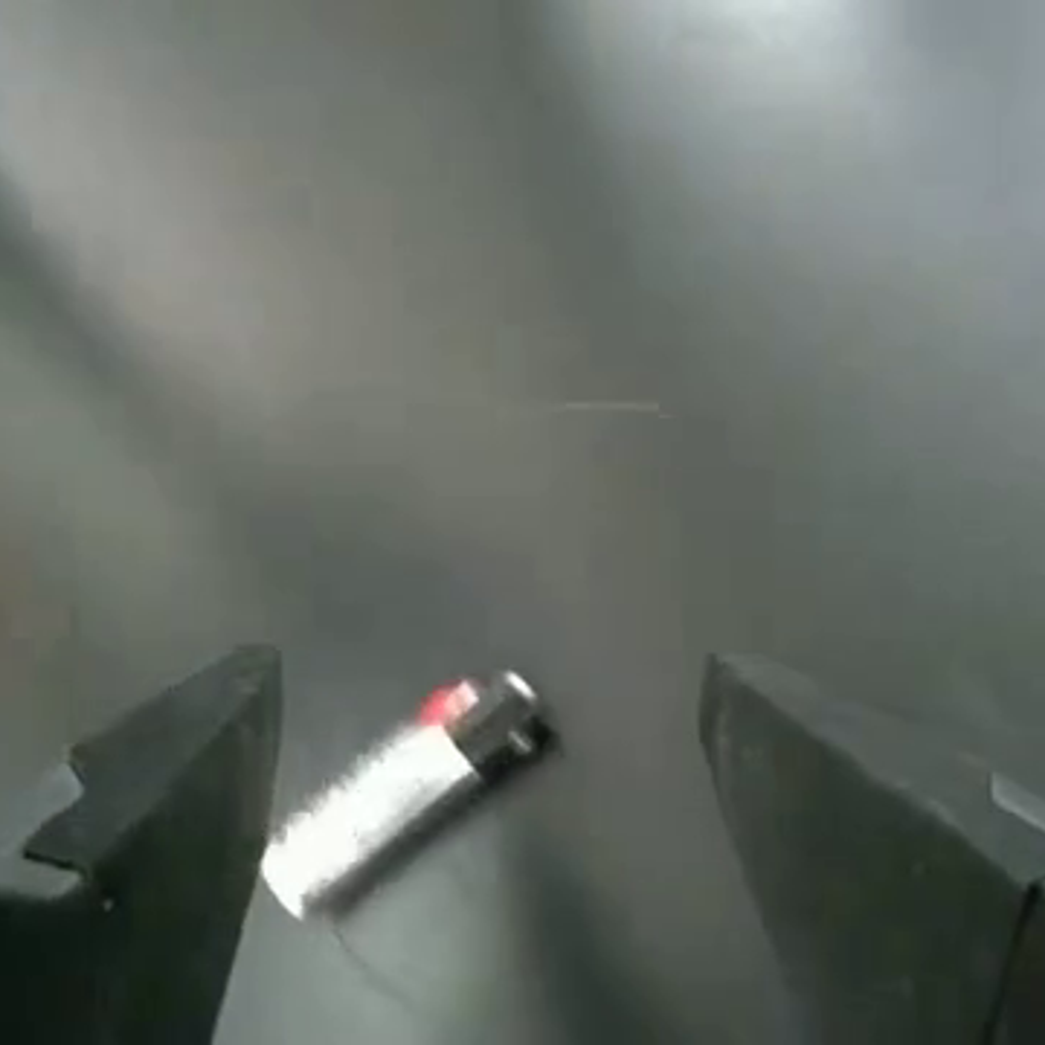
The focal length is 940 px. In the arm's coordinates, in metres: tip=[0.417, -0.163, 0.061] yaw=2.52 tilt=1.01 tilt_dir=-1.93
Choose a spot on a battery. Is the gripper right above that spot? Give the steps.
Battery: at (477, 735)
Spot straight below the gripper: (596, 822)
Gap right in the picture ≈ -0.015 m
Gap up in the picture ≈ 0.013 m
Picture right, in the arm's axes = (cos(yaw), sin(yaw)) = (cos(2.52), sin(2.52)) = (-0.813, 0.582)
Picture up, in the arm's axes = (-sin(yaw), cos(yaw)) = (-0.582, -0.813)
Move = gap right · picture right + gap up · picture up = -0.015 · (-0.813, 0.582) + 0.013 · (-0.582, -0.813) = (0.005, -0.019) m
Target = tip + move = (0.417, -0.163) + (0.005, -0.019) = (0.422, -0.182) m
Length of the move = √(0.005² + (-0.019)²) = 0.01965 m
Lined up (within 0.02 m)? 0.01965 < 0.02, so yes
